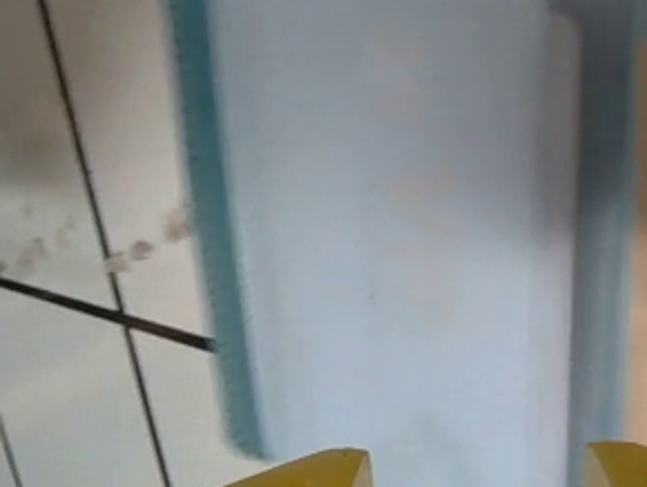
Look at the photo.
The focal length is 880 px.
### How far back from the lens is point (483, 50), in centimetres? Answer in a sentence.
The camera is separated from point (483, 50) by 10.9cm.

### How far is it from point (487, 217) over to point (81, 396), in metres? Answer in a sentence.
Point (81, 396) lies at a distance from point (487, 217) of about 0.185m.

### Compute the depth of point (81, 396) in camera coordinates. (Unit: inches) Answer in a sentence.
Point (81, 396) lies at roughly 10.7in from the camera.

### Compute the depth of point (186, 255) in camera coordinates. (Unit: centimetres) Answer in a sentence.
The estimated depth of point (186, 255) from the camera is 20.5cm.

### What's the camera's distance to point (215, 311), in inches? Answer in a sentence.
In this image, the depth of point (215, 311) is roughly 6.5in.

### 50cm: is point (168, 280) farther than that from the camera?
no

